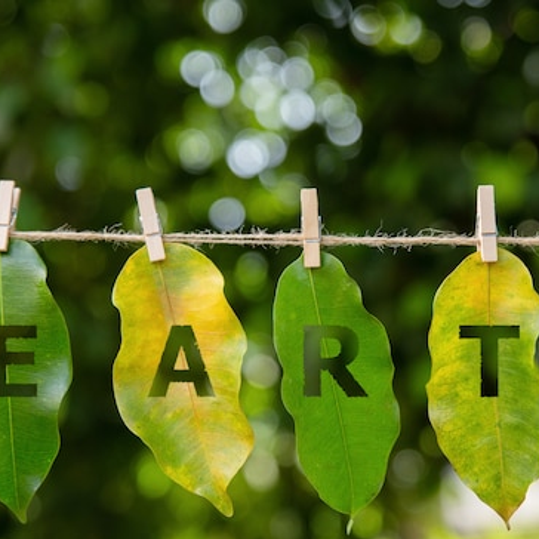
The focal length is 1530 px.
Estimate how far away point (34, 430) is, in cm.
57.7
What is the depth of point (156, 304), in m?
0.583
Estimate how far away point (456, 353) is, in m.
0.577
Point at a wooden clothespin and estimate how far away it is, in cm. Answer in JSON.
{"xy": [310, 228], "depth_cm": 58.2}
